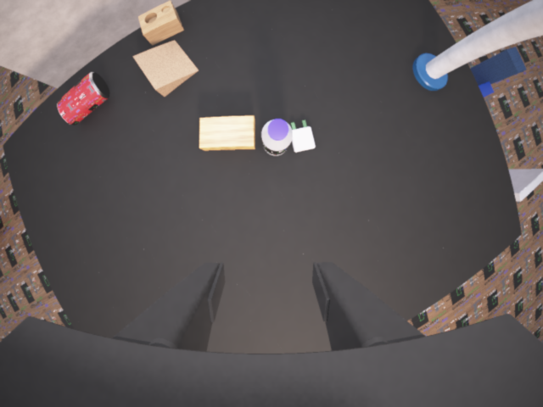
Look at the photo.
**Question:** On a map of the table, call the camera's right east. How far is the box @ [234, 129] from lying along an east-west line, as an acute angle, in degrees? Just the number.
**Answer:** 0

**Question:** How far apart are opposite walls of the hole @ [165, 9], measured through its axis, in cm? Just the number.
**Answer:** 2.0

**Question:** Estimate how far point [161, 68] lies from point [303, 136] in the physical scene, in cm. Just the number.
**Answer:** 31.9

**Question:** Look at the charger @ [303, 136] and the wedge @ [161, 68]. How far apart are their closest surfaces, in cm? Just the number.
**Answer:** 22.4

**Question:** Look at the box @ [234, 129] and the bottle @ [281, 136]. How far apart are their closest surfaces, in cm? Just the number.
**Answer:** 1.5

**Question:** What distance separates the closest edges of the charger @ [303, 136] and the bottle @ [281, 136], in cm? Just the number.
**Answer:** 0.6

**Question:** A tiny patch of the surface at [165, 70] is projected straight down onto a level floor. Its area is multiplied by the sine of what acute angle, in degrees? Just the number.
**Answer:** 61

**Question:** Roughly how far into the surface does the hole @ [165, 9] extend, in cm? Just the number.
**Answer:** 0.7

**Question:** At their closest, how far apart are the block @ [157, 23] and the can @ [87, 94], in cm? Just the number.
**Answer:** 13.4

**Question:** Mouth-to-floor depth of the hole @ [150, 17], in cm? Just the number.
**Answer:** 1.9

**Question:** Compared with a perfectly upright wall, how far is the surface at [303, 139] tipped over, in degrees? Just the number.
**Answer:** 90

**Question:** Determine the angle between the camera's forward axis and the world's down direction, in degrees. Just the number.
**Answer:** 5

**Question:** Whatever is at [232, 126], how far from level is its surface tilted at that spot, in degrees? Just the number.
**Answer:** 0

